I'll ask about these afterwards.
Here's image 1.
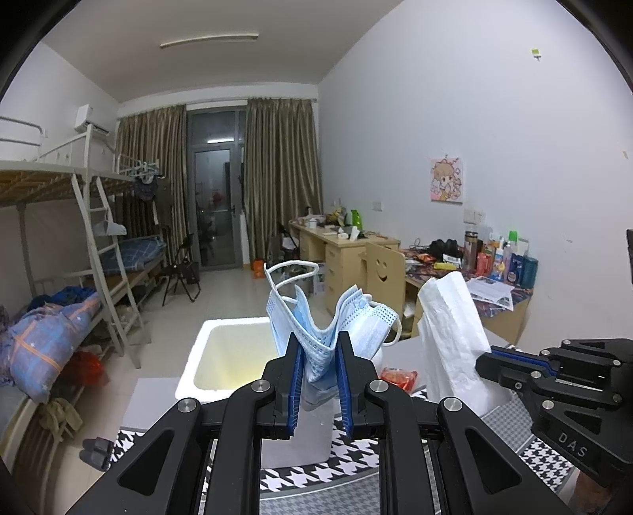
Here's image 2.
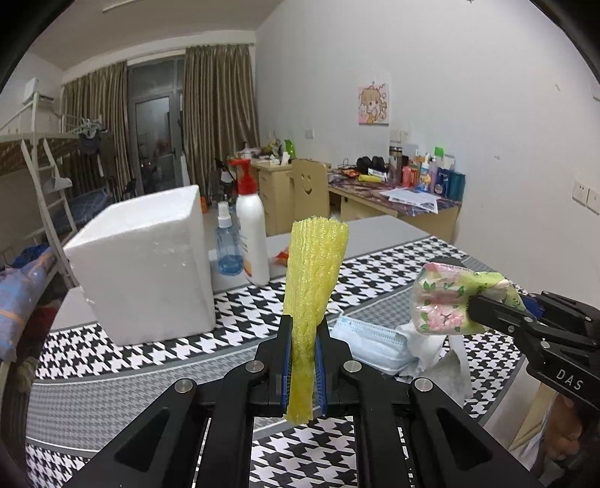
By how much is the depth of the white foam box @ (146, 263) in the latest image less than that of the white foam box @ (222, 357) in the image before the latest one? 0.14 m
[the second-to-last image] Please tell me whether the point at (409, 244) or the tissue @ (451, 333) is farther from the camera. the point at (409, 244)
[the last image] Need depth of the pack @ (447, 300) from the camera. 0.14 m
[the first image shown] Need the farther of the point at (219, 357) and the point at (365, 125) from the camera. the point at (365, 125)
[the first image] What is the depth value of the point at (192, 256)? 3.55 m
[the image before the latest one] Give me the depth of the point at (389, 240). 2.04 m
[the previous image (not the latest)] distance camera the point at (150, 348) 1.65 m
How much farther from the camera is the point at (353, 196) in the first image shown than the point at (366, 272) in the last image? 2.36 m
